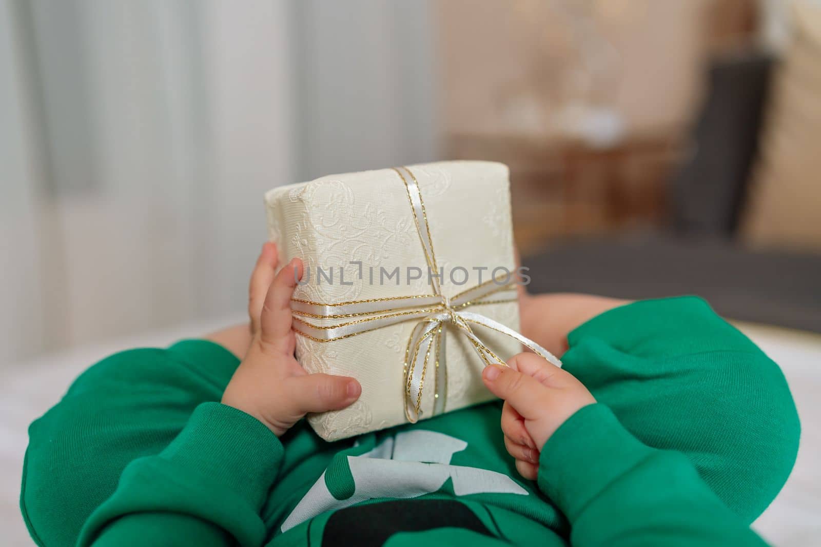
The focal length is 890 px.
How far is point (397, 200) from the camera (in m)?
0.446
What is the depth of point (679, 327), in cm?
49.2
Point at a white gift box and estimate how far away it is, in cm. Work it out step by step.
Location: (391, 267)
Edges: (401, 169), (403, 422)
Size in pixels = √((403 − 401)² + (422 − 169)²) = 253 px
Actual size ≈ 13.0 cm
Distance = focal length × actual size / size in pixels = 890 × 13.0 / 253 = 45.7 cm
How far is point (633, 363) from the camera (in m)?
0.478
